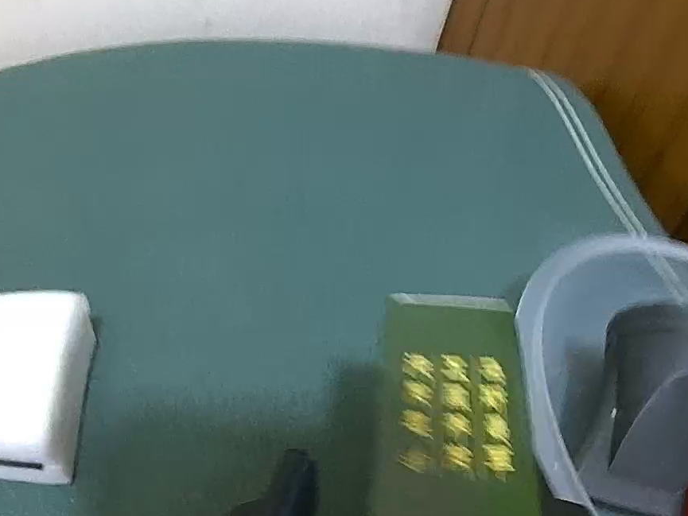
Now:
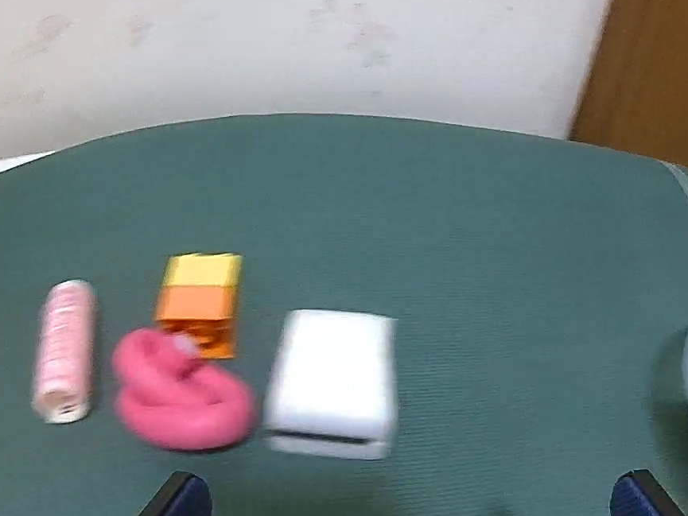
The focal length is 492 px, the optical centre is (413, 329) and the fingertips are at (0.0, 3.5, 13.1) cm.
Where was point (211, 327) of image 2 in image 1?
out of view
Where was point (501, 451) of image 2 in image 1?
[221, 467]
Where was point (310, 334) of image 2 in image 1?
out of view
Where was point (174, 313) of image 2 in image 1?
out of view
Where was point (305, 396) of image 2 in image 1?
out of view
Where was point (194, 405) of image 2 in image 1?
out of view
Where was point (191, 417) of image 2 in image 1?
out of view
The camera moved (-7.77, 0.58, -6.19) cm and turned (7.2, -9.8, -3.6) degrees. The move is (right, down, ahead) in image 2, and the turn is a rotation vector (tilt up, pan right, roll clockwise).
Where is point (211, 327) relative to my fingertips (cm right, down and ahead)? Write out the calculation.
In image 1: out of view, so can't triangulate
Depth ~ 20.1 cm
Right of the camera ~ -8.8 cm
Down from the camera ~ -0.1 cm
From the fingertips = (right, down, depth) - fingertips = (-8.8, -0.1, 20.1) - (0.0, 3.5, 13.1) = (-8.8, -3.6, 7.0) cm
Would the fingertips close on that exact spot? no
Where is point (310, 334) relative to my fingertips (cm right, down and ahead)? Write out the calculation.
In image 1: out of view, so can't triangulate
Depth ~ 20.2 cm
Right of the camera = (x - centre x) * depth / focal length = (310 - 413) * 20.2 / 492 = -4.2 cm
Down from the camera = (y - centre y) * depth / focal length = (334 - 329) * 20.2 / 492 = 0.2 cm
From the fingertips = (right, down, depth) - fingertips = (-4.2, 0.2, 20.2) - (0.0, 3.5, 13.1) = (-4.2, -3.3, 7.1) cm
Would the fingertips close on that exact spot? no
